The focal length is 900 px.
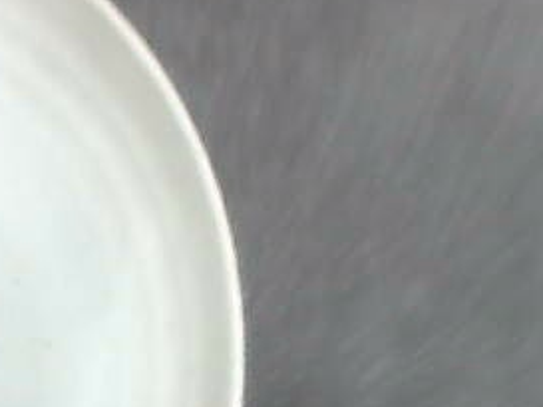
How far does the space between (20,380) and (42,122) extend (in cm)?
5.7

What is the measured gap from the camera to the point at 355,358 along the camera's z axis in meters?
0.194

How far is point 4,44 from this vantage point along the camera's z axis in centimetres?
20.5

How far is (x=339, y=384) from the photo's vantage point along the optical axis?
0.192 meters

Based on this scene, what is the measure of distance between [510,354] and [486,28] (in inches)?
3.01

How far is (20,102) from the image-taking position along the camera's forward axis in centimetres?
20.2

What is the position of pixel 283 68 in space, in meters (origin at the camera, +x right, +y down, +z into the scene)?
(0.003, -0.031, 0.213)

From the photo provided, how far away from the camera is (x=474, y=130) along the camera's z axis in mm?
211

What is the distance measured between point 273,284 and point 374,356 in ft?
0.089

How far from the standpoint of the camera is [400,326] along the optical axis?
19.7 cm

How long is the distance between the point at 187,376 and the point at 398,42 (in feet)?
0.305

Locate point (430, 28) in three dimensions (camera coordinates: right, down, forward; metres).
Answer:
(0.037, -0.041, 0.216)

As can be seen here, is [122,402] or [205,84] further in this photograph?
[205,84]

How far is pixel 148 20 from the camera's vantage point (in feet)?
0.698

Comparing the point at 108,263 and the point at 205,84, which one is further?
the point at 205,84

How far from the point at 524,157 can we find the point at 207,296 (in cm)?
8.1

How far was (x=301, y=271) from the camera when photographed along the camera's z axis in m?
0.199

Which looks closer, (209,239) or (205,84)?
(209,239)

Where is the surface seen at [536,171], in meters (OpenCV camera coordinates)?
(0.060, -0.007, 0.208)

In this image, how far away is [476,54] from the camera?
215 mm

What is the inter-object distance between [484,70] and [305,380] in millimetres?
84
